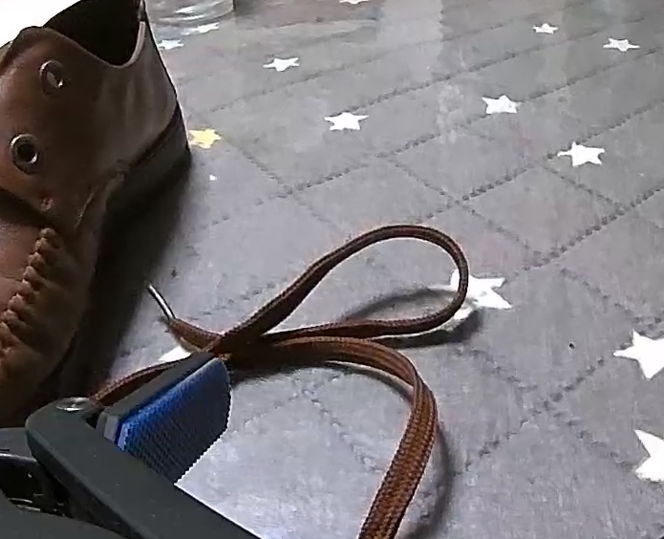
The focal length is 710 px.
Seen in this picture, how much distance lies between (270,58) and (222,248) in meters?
0.211

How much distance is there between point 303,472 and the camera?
0.197 meters

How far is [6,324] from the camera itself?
192 millimetres

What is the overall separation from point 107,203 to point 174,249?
0.045m

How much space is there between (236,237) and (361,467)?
0.127 metres

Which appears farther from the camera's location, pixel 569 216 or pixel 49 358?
pixel 569 216

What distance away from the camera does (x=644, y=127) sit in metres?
0.349

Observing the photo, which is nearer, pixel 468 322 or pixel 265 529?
pixel 265 529

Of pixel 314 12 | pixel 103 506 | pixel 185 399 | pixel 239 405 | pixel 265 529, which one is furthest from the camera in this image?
pixel 314 12

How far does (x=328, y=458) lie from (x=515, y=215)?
0.141 meters

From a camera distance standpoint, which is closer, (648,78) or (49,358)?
(49,358)

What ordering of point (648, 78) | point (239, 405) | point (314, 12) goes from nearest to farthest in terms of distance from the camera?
1. point (239, 405)
2. point (648, 78)
3. point (314, 12)

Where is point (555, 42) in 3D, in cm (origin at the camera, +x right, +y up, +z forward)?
(15.2, 15.6, 45.8)

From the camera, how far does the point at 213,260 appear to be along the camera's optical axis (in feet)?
0.922

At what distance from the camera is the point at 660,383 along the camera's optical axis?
0.683ft

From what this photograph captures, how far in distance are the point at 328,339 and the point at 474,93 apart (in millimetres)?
221

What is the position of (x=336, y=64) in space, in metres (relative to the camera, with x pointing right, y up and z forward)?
(0.001, 0.129, 0.441)

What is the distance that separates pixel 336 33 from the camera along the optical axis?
488 mm

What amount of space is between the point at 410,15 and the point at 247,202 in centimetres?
27.6

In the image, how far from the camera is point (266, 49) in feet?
1.554

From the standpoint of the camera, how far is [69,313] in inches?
8.52

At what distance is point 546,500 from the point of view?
18.0cm

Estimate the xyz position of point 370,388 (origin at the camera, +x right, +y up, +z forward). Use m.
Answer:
(0.011, -0.037, 0.221)
